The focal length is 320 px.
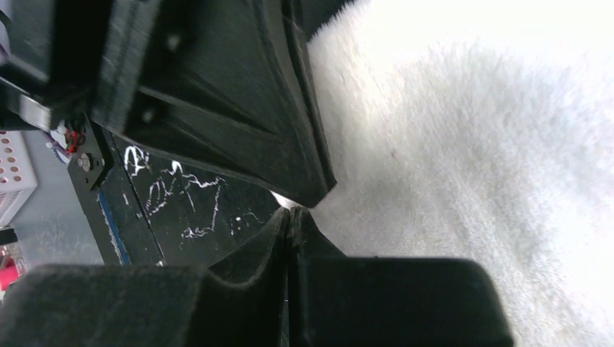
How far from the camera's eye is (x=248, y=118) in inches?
4.25

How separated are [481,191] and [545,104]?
33 mm

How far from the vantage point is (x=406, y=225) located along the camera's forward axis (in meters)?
0.127

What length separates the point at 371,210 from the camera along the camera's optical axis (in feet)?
0.450

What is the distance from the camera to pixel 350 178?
0.459 feet

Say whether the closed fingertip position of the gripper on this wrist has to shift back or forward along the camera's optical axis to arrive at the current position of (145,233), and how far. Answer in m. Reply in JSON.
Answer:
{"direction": "forward", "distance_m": 0.150}

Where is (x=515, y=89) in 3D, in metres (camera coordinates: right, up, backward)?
(0.065, 0.027, -0.098)

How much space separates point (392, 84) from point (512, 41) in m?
0.039

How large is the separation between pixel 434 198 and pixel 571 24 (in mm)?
65

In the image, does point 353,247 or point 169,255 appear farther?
point 169,255

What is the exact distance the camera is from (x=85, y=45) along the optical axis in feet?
0.274

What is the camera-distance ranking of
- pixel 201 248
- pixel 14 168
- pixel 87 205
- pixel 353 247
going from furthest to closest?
pixel 14 168
pixel 87 205
pixel 201 248
pixel 353 247

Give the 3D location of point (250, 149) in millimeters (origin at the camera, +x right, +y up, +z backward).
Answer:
(-21, 10, -117)

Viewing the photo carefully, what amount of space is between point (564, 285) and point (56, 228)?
575 mm

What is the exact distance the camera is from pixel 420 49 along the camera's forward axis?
0.111 meters

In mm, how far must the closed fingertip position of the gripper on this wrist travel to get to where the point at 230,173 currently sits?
40

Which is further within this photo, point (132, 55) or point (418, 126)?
point (418, 126)

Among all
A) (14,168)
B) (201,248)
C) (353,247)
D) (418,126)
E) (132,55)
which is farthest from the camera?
(14,168)

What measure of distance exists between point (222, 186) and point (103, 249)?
235 millimetres

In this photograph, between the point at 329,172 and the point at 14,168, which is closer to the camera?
the point at 329,172

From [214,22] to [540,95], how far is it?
0.100m

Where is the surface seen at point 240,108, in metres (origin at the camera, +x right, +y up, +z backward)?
(-0.023, 0.023, -0.107)

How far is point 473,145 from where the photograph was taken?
10.7 cm

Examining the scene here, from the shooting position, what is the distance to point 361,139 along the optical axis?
0.131 m

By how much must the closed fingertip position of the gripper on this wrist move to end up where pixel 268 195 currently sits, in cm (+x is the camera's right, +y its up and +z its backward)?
(-1.6, 0.5, -4.5)

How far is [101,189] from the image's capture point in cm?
34.2

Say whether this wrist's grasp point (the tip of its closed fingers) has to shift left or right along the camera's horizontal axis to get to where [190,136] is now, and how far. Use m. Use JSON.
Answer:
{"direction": "left", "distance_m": 0.035}
